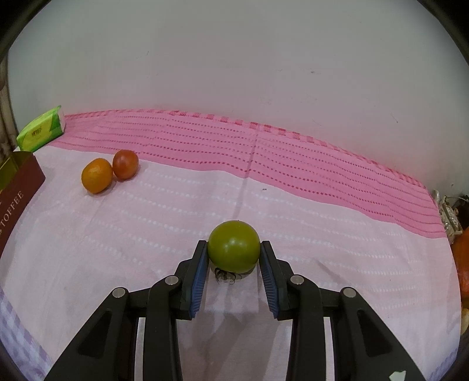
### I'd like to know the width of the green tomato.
Close to 3.3 centimetres.

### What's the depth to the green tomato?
10.4 centimetres from the camera.

